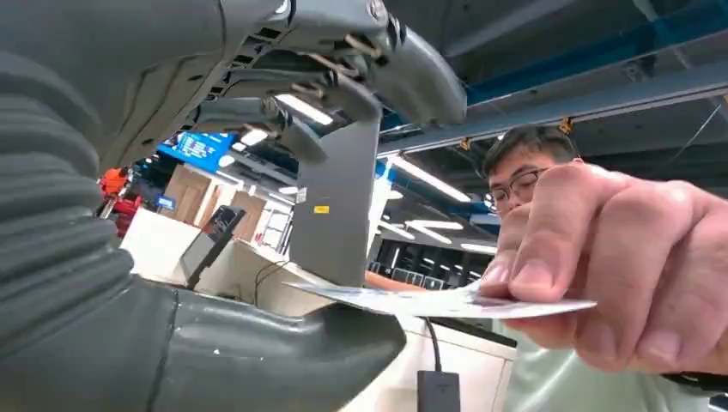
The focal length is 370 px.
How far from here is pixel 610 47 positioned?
2175 millimetres

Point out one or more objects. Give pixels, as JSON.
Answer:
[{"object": "card", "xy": [446, 303]}]

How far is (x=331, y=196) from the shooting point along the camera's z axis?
2.013 feet

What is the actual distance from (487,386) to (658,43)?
2.314 meters

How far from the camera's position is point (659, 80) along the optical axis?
7.012ft

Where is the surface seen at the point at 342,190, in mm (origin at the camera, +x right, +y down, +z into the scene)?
(-48, -34, 580)

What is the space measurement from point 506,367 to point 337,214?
32.6 cm

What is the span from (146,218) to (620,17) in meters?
2.656

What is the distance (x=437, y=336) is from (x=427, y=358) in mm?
28

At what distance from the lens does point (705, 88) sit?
1.943m

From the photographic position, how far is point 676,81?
2.066 metres

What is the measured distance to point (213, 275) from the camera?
57.93 inches

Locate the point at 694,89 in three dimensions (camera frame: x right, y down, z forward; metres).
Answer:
(1.735, -0.663, 1.974)

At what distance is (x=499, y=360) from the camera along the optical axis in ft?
1.598

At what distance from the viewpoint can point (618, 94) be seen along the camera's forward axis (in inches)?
91.07
